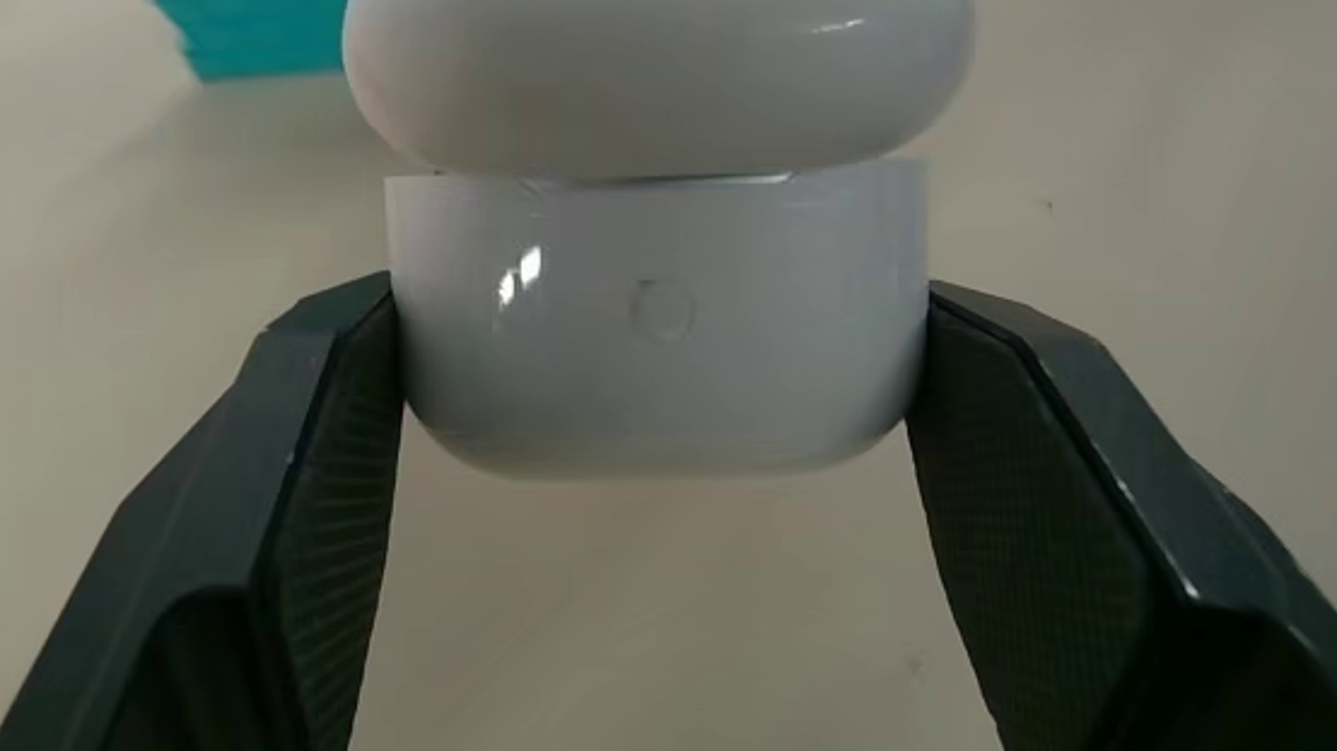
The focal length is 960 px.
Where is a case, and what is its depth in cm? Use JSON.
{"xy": [662, 228], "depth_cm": 8.2}
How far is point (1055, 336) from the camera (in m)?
0.078
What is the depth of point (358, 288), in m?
0.094
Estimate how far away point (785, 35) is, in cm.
7.6
